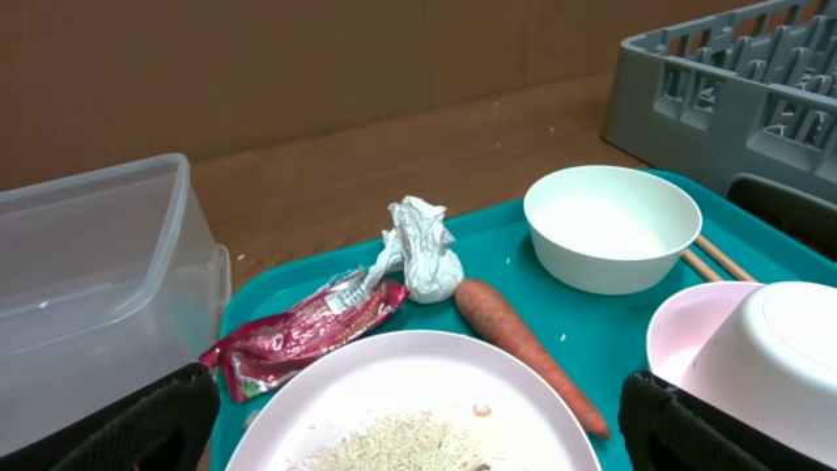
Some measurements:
**Question:** With a barrier placed midway between the carrot and the red wrapper, which side of it in the image, right or left, would the arm reach to grab the carrot?
**Answer:** right

**Question:** For a person standing where the camera is and facing the same way, which hand, right or left, is nearer to the pale-pink plate near 693,313?
**Answer:** right

**Question:** Were the carrot and the red wrapper swapped, would the camera then see the carrot to the right or left of the red wrapper?
**Answer:** left

**Question:** In pixel coordinates with the origin at the top-left and y increasing downward, which has the smaller y value: the white tissue or the red wrapper?
**Answer:** the white tissue

**Question:** In pixel coordinates with the origin at the top-left and y increasing downward, which has the larger y value: the white tissue or the red wrapper?
**Answer:** the red wrapper

